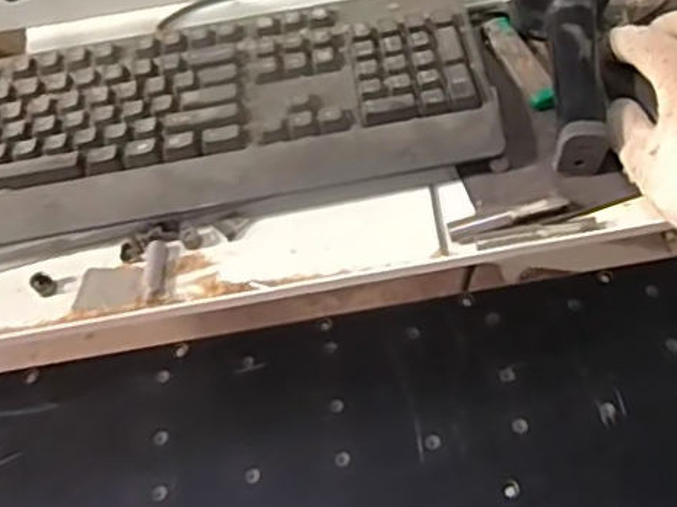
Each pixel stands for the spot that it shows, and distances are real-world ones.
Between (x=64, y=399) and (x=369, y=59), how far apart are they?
395mm

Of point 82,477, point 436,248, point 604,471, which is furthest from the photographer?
point 82,477

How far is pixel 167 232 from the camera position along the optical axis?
1.710ft

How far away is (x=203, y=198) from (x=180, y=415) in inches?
10.01

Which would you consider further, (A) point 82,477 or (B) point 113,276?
(A) point 82,477

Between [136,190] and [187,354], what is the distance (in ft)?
0.808

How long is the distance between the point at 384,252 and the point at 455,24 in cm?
17.4

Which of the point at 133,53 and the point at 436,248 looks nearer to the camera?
the point at 436,248

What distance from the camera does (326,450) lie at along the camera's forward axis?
657 millimetres

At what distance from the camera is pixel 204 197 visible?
1.666 ft

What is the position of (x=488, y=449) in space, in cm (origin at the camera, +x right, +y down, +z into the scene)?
(11.8, 15.4, 63.8)

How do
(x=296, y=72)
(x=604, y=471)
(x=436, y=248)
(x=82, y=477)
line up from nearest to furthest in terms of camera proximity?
1. (x=436, y=248)
2. (x=296, y=72)
3. (x=604, y=471)
4. (x=82, y=477)

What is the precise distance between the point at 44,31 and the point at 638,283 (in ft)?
1.675

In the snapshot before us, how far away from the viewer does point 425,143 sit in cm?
49.8

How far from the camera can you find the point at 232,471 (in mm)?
663

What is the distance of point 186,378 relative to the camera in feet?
2.353

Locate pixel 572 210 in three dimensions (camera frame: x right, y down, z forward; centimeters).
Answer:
(14.3, -2.6, 48.8)

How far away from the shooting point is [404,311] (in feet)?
2.367

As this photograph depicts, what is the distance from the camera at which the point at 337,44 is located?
56.1 centimetres

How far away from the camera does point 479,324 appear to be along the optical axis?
700 mm

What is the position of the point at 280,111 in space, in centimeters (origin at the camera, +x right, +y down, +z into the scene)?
(-3.5, -9.1, 53.3)

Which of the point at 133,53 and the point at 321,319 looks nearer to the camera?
the point at 133,53

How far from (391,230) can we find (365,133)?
0.064 metres
